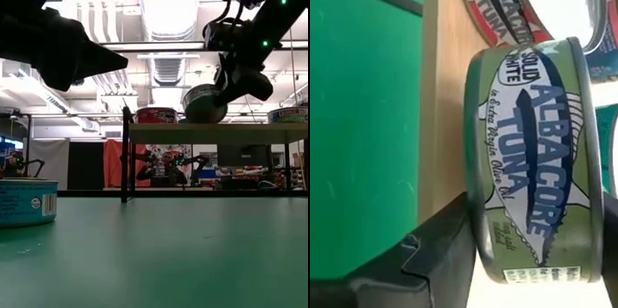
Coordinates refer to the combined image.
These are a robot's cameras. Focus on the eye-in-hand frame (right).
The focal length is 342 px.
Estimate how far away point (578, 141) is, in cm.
8.7
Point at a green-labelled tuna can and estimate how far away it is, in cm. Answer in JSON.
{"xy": [536, 159], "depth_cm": 8.8}
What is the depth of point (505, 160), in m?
0.09
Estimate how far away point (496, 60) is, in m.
0.10
